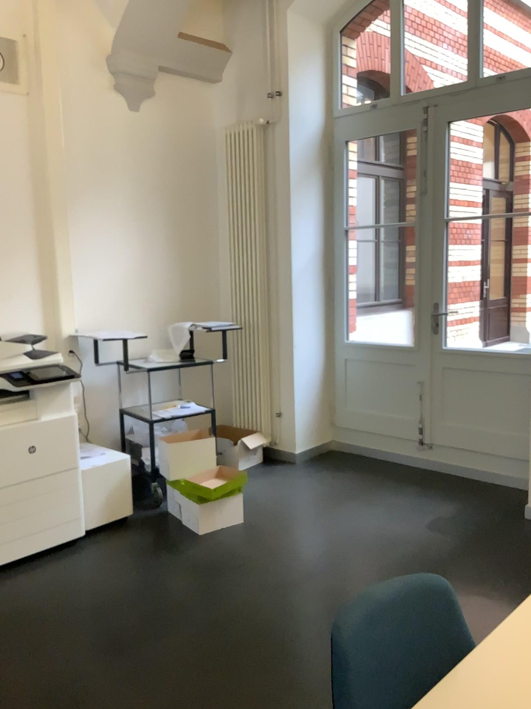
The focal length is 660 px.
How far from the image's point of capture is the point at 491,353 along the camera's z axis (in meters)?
4.50

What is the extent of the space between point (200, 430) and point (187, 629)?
5.80 ft

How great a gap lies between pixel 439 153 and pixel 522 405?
1.81m

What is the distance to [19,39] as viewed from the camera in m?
4.08

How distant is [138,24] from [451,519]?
3778 millimetres

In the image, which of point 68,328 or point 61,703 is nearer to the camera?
point 61,703

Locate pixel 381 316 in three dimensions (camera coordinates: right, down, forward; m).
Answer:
(0.88, -0.29, 5.00)

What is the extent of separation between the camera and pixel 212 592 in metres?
3.12

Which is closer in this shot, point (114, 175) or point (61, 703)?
point (61, 703)

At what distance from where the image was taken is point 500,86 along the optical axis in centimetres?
417

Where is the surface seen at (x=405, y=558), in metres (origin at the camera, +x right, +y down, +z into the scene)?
(0.73, 1.06, 3.43)

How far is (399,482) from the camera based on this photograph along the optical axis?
15.2 feet

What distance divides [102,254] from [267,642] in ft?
9.66

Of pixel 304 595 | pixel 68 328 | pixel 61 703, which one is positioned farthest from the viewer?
pixel 68 328

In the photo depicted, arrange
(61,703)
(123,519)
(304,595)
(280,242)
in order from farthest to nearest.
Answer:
(280,242) > (123,519) > (304,595) > (61,703)

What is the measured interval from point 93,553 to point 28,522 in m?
0.38

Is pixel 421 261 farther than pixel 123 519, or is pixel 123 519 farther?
pixel 421 261

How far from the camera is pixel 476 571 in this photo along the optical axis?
10.8ft

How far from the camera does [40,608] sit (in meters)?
3.00

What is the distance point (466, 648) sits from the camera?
1.48 meters

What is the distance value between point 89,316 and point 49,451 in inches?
50.9

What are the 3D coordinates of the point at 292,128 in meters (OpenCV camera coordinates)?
(0.20, -1.70, 4.93)

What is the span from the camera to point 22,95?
4.11 meters
